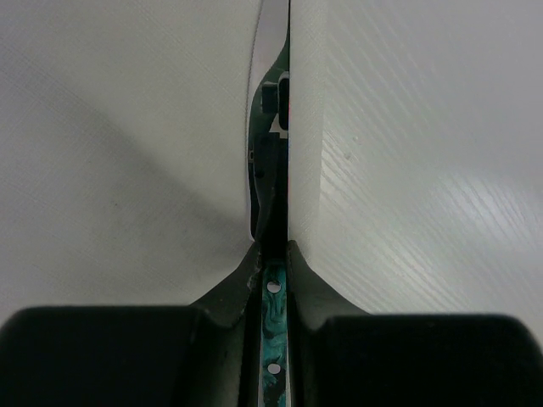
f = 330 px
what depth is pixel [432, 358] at 0.031 m.
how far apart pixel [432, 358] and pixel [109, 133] 0.124 m.
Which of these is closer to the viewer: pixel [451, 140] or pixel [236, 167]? Pixel [236, 167].
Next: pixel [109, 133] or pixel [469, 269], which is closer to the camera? Pixel [109, 133].
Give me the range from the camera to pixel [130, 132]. 0.122 m.
